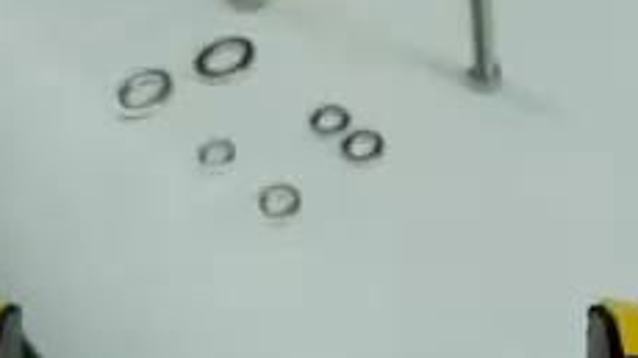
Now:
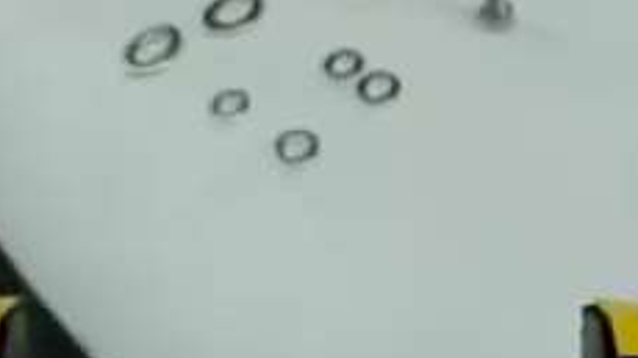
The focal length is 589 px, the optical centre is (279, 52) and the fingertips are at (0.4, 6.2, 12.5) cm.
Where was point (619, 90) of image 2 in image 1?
[603, 154]
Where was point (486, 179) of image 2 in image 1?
[466, 240]
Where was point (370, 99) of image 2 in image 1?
[355, 157]
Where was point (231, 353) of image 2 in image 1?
out of view
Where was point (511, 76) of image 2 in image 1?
[498, 138]
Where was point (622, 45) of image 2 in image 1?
[608, 109]
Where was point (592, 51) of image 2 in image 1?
[577, 114]
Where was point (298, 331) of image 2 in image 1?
out of view
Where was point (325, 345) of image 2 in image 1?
out of view
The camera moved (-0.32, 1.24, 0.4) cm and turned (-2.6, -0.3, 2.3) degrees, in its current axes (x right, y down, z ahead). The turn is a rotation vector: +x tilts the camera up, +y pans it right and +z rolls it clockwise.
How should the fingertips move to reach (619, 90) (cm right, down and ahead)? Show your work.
Same point in image 1: (603, 154)
Lens distortion: too large to triangulate
Depth by eye: about 20.9 cm
Right of the camera: about 13.7 cm
Down from the camera: about 1.5 cm
From the fingertips = (right, down, depth) - fingertips = (13.7, 1.5, 20.9) - (0.4, 6.2, 12.5) = (13.3, -4.7, 8.4) cm
Between the fingers? no
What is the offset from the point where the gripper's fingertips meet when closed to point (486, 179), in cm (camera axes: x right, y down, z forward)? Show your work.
Same point in image 1: (466, 240)
Lens distortion: too large to triangulate
Depth by eye: about 20.2 cm
Right of the camera: about 7.5 cm
Down from the camera: about 4.6 cm
From the fingertips = (right, down, depth) - fingertips = (7.5, 4.6, 20.2) - (0.4, 6.2, 12.5) = (7.1, -1.6, 7.7) cm
Between the fingers? no
